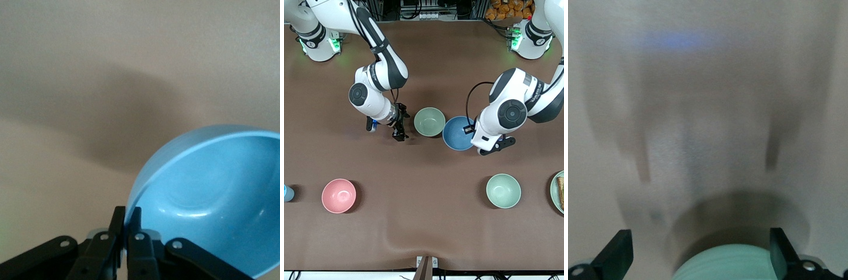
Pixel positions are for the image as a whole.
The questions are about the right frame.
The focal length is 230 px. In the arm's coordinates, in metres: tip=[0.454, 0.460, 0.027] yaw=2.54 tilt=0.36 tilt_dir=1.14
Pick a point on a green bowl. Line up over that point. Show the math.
Green bowl: at (725, 266)
Going straight down, the gripper lands at: (701, 202)
Gap right in the image ≈ 0.015 m
Gap up in the image ≈ -0.026 m
Image right, in the arm's axes = (cos(yaw), sin(yaw)) = (cos(2.54), sin(2.54)) = (-0.824, 0.566)
Image up, in the arm's axes = (-sin(yaw), cos(yaw)) = (-0.566, -0.824)
Move = gap right × image right + gap up × image up = 0.015 × (-0.824, 0.566) + (-0.026) × (-0.566, -0.824) = (0.002, 0.030) m
Target = tip + move = (0.454, 0.460) + (0.002, 0.030) = (0.456, 0.490) m
Distance to move = √(0.002² + 0.030²) = 0.030 m
Lined up to begin with (within 0.02 m)? 0.030 ≥ 0.02, so no
